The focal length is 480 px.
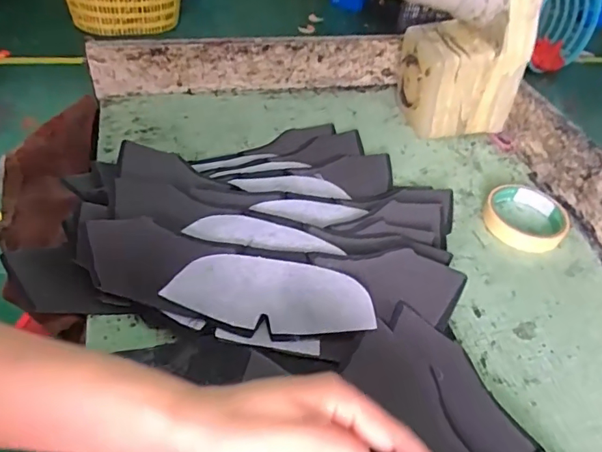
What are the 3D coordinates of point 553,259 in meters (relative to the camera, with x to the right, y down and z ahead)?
(0.268, 0.036, 0.515)

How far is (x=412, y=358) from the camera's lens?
14.40 inches

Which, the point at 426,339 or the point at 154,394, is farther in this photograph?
the point at 426,339

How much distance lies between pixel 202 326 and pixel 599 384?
13.26 inches

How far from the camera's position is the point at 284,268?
400 mm

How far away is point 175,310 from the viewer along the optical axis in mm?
383

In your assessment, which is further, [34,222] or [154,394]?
[34,222]

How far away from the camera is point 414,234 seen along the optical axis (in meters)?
0.466

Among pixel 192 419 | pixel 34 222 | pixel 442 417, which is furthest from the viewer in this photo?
pixel 34 222

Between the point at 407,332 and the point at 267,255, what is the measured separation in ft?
0.428

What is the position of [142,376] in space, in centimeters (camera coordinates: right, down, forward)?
(-8.1, 7.7, 24.7)

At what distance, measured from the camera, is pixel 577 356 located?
1.416ft

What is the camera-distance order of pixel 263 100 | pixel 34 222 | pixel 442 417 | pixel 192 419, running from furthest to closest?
1. pixel 263 100
2. pixel 34 222
3. pixel 442 417
4. pixel 192 419

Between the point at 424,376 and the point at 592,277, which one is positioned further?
the point at 592,277

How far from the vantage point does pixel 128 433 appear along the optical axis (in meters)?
0.237

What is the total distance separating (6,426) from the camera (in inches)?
9.68

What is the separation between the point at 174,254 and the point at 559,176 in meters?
0.465

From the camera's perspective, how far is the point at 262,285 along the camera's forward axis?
39.1 centimetres

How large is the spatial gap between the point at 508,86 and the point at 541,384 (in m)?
0.381

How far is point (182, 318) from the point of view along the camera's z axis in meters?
0.382

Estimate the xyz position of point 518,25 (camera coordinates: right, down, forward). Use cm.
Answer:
(25.5, -23.5, 56.8)

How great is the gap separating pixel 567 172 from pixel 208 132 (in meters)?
0.439

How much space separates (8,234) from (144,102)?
0.255 m
